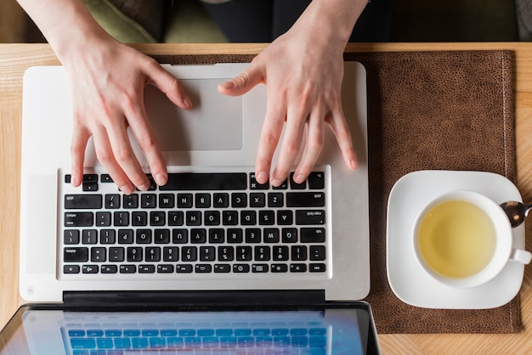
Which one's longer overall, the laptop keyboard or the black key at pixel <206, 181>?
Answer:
the laptop keyboard
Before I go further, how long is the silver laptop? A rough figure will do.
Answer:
approximately 0.36 meters
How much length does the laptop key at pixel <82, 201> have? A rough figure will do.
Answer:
approximately 0.04 meters
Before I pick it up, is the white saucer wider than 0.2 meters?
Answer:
no
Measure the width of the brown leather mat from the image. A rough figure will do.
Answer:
approximately 0.39 meters
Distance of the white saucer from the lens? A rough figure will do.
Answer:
approximately 0.84 meters
